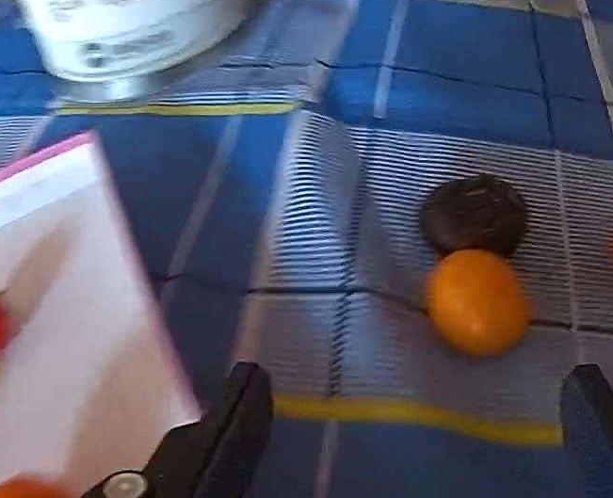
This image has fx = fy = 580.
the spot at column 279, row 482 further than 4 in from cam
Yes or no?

yes

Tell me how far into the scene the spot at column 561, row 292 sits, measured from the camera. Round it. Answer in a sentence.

The camera sees the spot at column 561, row 292 at a depth of 22 cm.

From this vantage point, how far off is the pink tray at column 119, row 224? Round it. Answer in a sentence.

The distance between the lens and the pink tray at column 119, row 224 is 23 cm.

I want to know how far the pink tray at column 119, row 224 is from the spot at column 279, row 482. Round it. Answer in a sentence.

As the crow flies, the pink tray at column 119, row 224 to the spot at column 279, row 482 is 12 cm.

